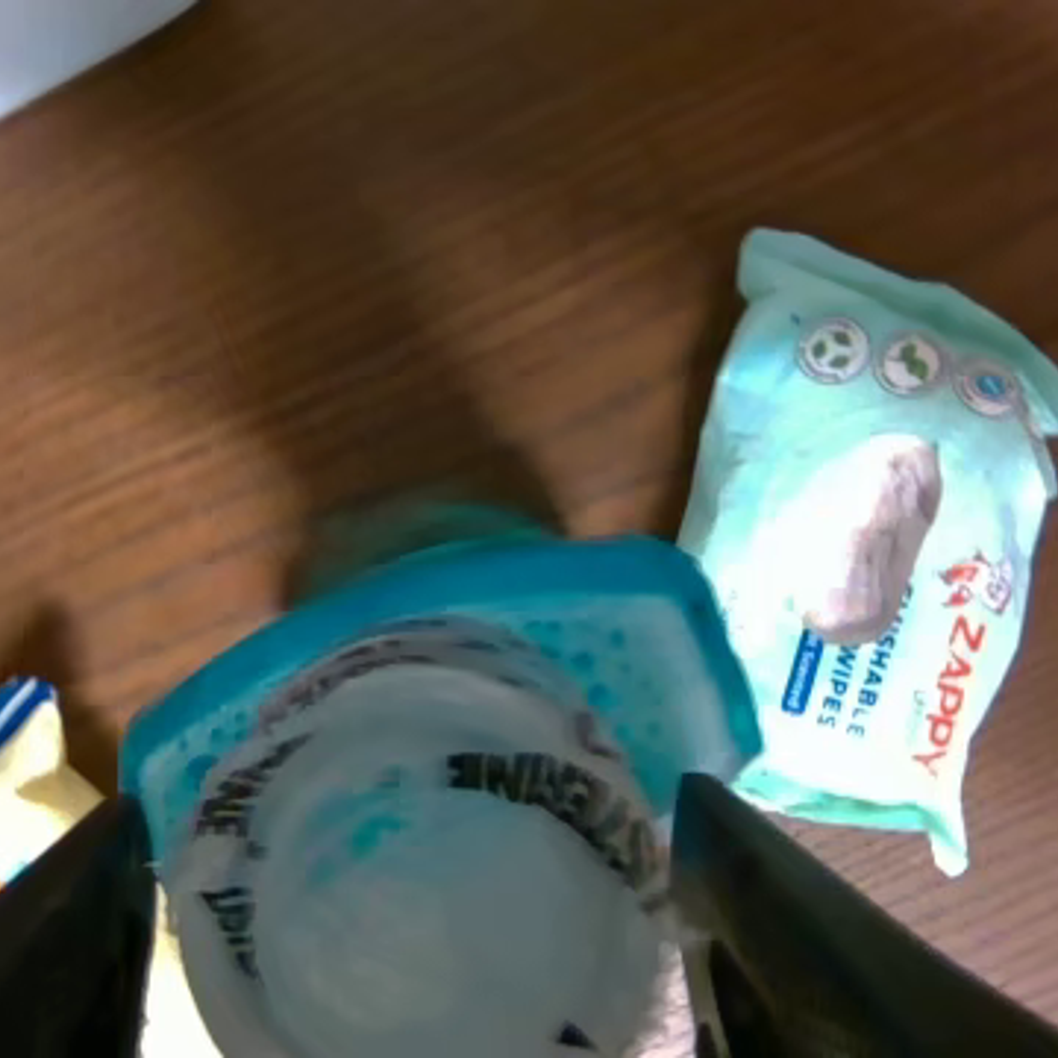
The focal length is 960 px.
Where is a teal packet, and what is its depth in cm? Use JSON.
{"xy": [891, 401], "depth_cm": 19.2}
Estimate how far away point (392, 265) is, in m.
0.235
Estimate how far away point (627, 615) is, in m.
0.096
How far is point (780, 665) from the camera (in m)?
0.194
